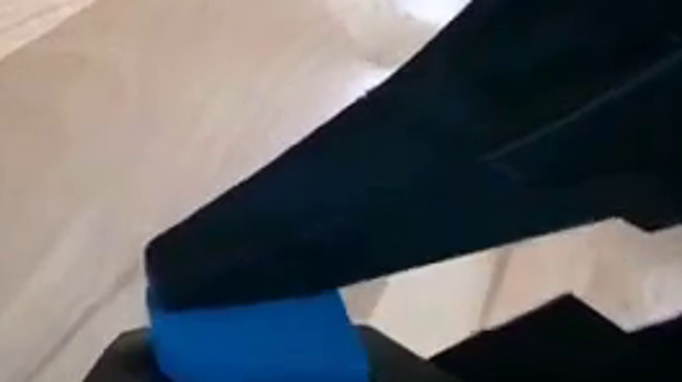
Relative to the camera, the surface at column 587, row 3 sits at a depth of 11 centimeters.
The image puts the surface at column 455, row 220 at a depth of 9 centimeters.
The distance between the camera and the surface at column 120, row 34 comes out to 26 centimeters.
